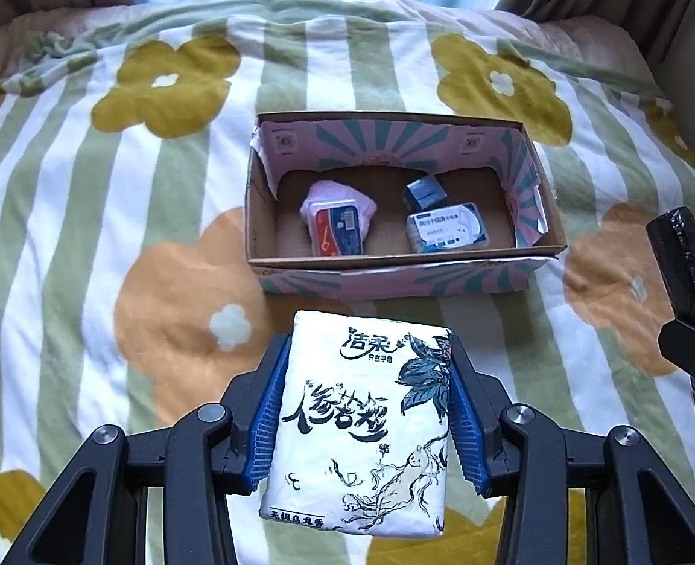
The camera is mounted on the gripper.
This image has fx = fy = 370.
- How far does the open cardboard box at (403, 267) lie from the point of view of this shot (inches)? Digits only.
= 12.9
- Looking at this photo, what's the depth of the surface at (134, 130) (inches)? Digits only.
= 17.3
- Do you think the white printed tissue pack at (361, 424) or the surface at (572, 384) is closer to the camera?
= white printed tissue pack at (361, 424)
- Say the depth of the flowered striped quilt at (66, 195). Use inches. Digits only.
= 15.7
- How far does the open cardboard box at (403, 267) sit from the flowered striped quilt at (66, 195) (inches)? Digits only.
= 18.1
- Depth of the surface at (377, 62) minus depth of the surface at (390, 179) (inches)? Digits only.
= 3.4
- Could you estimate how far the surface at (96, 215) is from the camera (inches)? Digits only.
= 15.7
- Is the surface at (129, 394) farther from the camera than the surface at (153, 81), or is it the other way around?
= surface at (153, 81)
